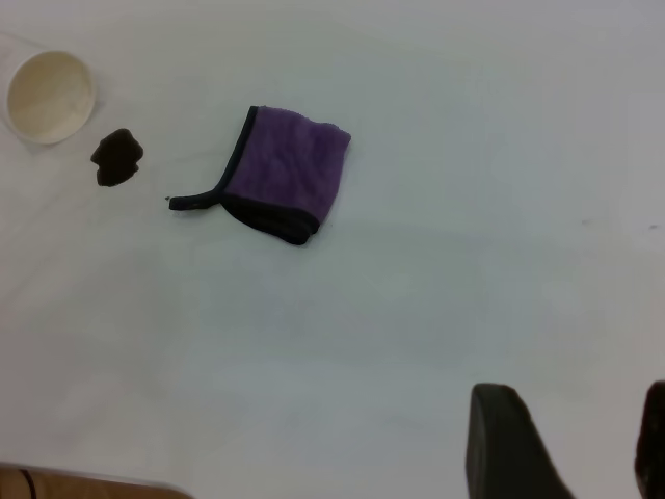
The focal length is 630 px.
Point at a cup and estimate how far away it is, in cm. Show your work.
Position in the image: (47, 85)
Edge pixels: (47, 50), (47, 143)
Span in pixels = 143 − 50 = 93 px
Actual span ≈ 8.9 cm
Depth = focal length × actual span ÷ span in pixels = 630 × 8.9 ÷ 93 = 60.3 cm
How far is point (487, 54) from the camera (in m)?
0.676
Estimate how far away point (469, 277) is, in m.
0.545
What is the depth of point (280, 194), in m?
0.575
